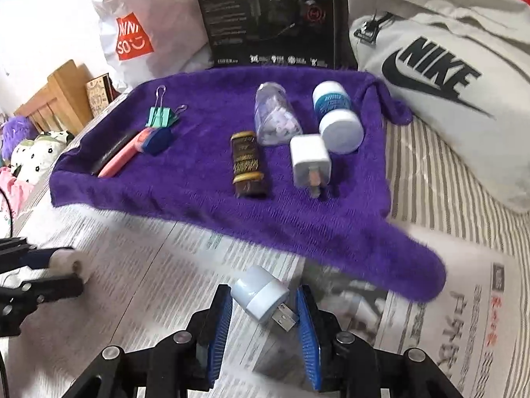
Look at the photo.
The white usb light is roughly 2 cm across.
